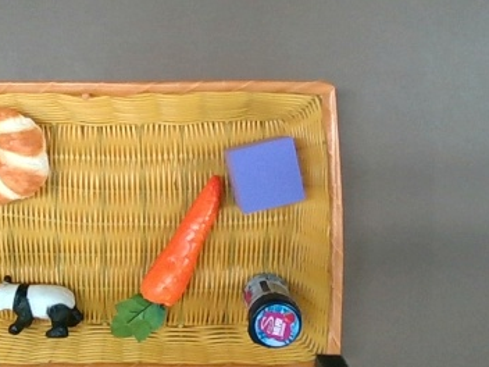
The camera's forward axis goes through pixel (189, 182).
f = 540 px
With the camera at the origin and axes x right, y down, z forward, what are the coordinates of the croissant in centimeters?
(-17.0, -0.9, 51.0)
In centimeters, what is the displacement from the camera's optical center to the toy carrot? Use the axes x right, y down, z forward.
(-5.0, 13.4, 53.9)
